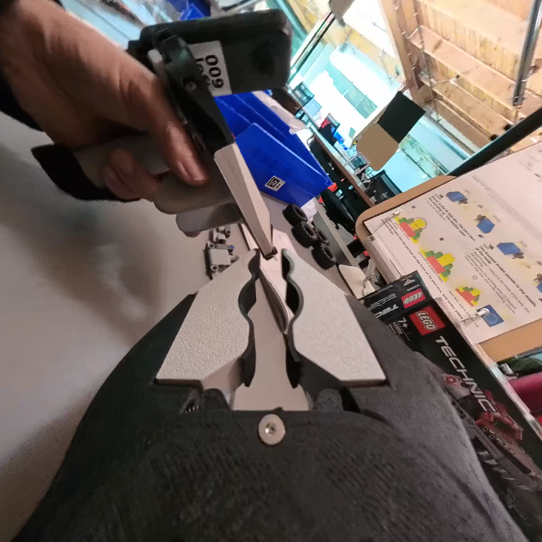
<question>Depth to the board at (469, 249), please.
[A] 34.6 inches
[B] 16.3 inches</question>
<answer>B</answer>
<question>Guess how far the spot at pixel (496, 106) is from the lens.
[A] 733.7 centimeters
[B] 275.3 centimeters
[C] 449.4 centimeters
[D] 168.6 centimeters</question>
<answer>C</answer>
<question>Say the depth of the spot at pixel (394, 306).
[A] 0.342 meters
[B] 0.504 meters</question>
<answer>A</answer>
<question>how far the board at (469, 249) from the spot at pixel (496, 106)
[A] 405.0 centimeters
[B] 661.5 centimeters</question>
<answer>B</answer>
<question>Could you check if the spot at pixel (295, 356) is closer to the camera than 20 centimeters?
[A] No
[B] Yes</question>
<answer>B</answer>
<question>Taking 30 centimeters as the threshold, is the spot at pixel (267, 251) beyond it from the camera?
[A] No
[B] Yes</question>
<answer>A</answer>
